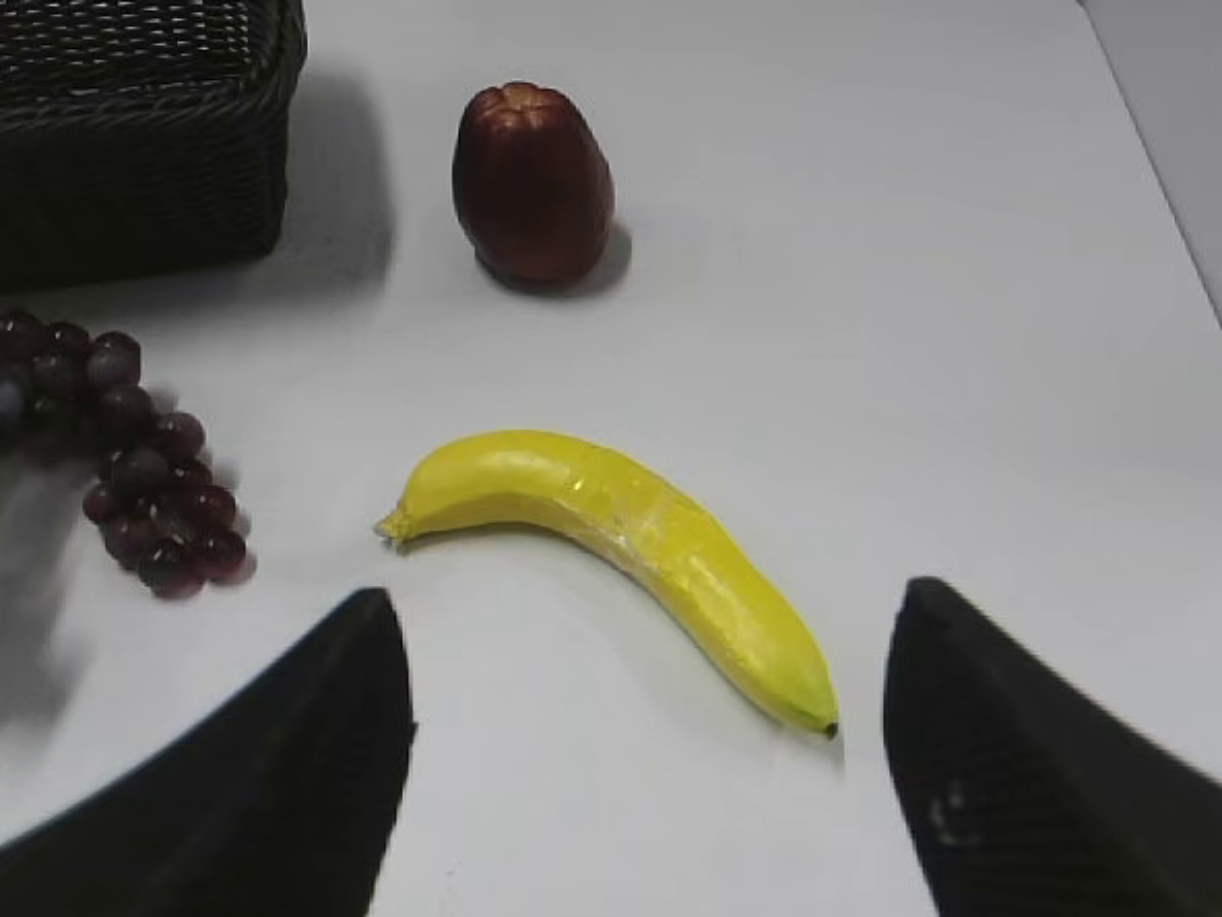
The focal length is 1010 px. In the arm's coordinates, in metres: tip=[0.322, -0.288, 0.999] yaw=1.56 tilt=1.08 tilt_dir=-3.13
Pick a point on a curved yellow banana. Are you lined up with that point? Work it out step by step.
Curved yellow banana: at (620, 558)
Where the gripper would land if lowered straight down: below the picture
Gap right in the picture ≈ -0.017 m
Gap up in the picture ≈ 0.135 m
Picture right, in the arm's axes = (cos(yaw), sin(yaw)) = (cos(1.56), sin(1.56)) = (0.011, 1.000)
Picture up, in the arm's axes = (-sin(yaw), cos(yaw)) = (-1.000, 0.011)
Move = gap right · picture right + gap up · picture up = -0.017 · (0.011, 1.000) + 0.135 · (-1.000, 0.011) = (-0.135, -0.016) m
Goal = tip + move = (0.322, -0.288) + (-0.135, -0.016) = (0.187, -0.304) m
Length of the move = √((-0.135)² + (-0.016)²) = 0.136 m
Lined up (within 0.02 m)? 0.136 ≥ 0.02, so no
